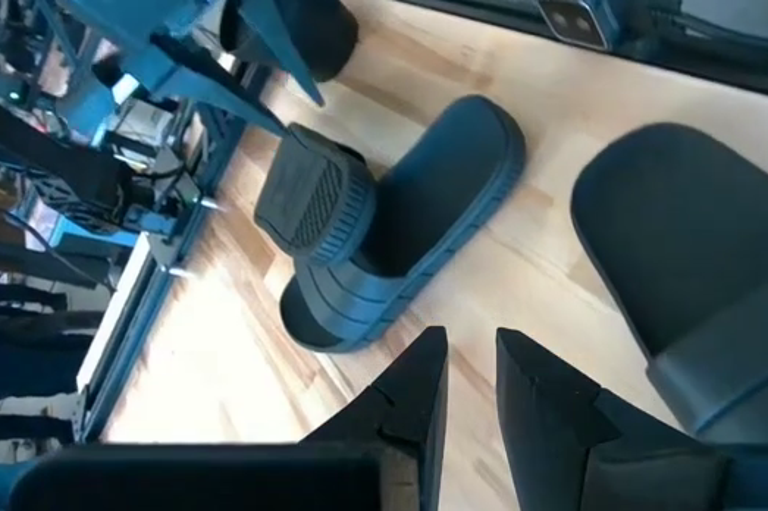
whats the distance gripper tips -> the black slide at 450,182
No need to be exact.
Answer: Roughly 23cm.
